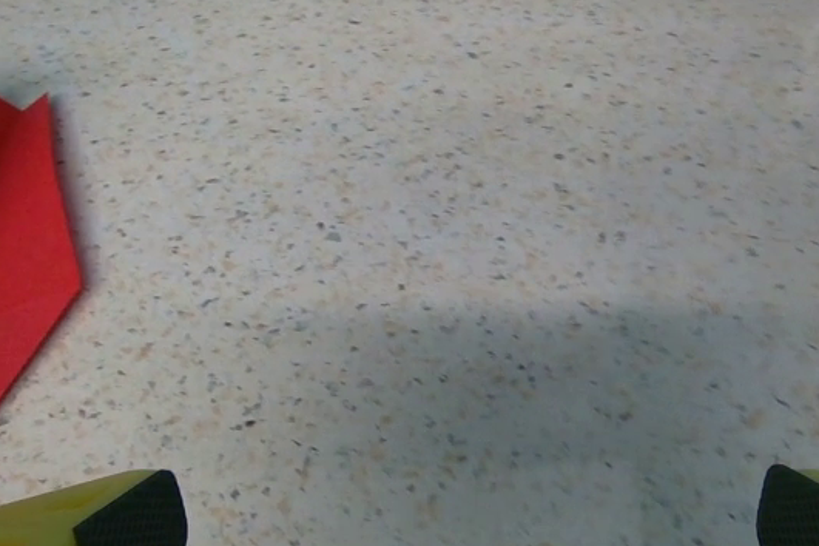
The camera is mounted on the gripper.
Relative to the jaws, the side-to-side position of the red paper located at [23, 275] is 15 centimetres left.
Looking down the gripper's axis, the fingertips are behind the red paper located at [23, 275] by 11 centimetres.
